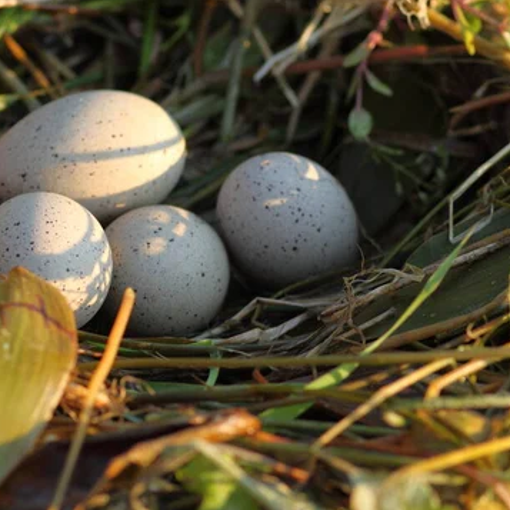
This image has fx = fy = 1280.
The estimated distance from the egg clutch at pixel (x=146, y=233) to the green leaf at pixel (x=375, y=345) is 7.9 centimeters.
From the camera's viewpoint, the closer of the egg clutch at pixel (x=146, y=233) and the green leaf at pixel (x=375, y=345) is the green leaf.
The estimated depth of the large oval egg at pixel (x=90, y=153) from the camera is 33.4 centimeters.
